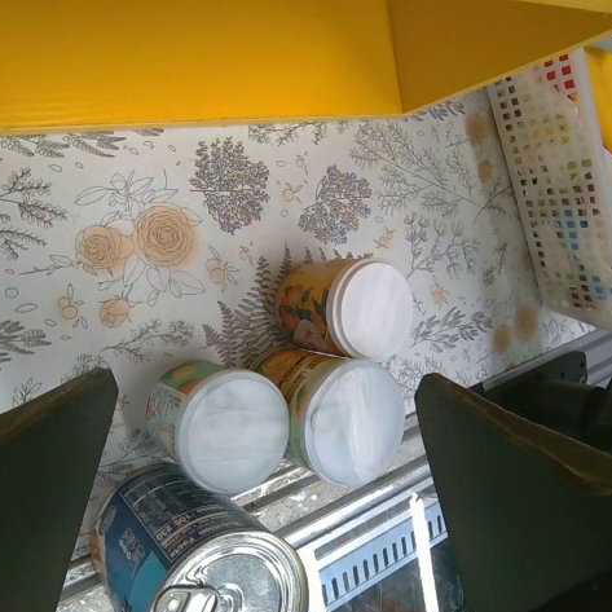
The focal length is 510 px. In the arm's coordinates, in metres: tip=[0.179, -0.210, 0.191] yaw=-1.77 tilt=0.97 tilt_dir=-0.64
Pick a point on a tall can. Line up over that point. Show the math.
Tall can: pixel (179, 553)
Spot straight below the gripper: (107, 339)
Gap right in the picture ~ 0.006 m
Gap up in the picture ~ -0.090 m
Picture right, in the arm's axes = (cos(yaw), sin(yaw)) = (cos(-1.77), sin(-1.77)) = (-0.198, -0.980)
Picture up, in the arm's axes = (-sin(yaw), cos(yaw)) = (0.980, -0.198)
Move = gap right * picture right + gap up * picture up = 0.006 * (-0.198, -0.980) + (-0.090) * (0.980, -0.198) = (-0.089, 0.012) m
Goal = tip + move = (0.179, -0.210) + (-0.089, 0.012) = (0.090, -0.198) m
Distance to move = sqrt((-0.089)**2 + 0.012**2) = 0.090 m
Lined up before moving (within 0.02 m)? 0.090 >= 0.02, so no
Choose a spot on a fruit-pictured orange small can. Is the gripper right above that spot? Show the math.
Fruit-pictured orange small can: pixel (342, 307)
Spot straight below the gripper: (107, 339)
Gap right in the picture ~ 0.119 m
Gap up in the picture ~ 0.019 m
Picture right, in the arm's axes = (cos(yaw), sin(yaw)) = (cos(-1.77), sin(-1.77)) = (-0.198, -0.980)
Picture up, in the arm's axes = (-sin(yaw), cos(yaw)) = (0.980, -0.198)
Move = gap right * picture right + gap up * picture up = 0.119 * (-0.198, -0.980) + 0.019 * (0.980, -0.198) = (-0.005, -0.120) m
Goal = tip + move = (0.179, -0.210) + (-0.005, -0.120) = (0.174, -0.330) m
Distance to move = sqrt((-0.005)**2 + (-0.120)**2) = 0.120 m
Lined up (within 0.02 m)? 0.120 >= 0.02, so no
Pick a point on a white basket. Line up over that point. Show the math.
White basket: pixel (544, 106)
Spot straight below the gripper: (107, 339)
Gap right in the picture ~ 0.337 m
Gap up in the picture ~ 0.183 m
Picture right, in the arm's axes = (cos(yaw), sin(yaw)) = (cos(-1.77), sin(-1.77)) = (-0.198, -0.980)
Picture up, in the arm's axes = (-sin(yaw), cos(yaw)) = (0.980, -0.198)
Move = gap right * picture right + gap up * picture up = 0.337 * (-0.198, -0.980) + 0.183 * (0.980, -0.198) = (0.113, -0.366) m
Goal = tip + move = (0.179, -0.210) + (0.113, -0.366) = (0.292, -0.576) m
Distance to move = sqrt(0.113**2 + (-0.366)**2) = 0.383 m
Lined up before moving (within 0.02 m)? 0.383 >= 0.02, so no
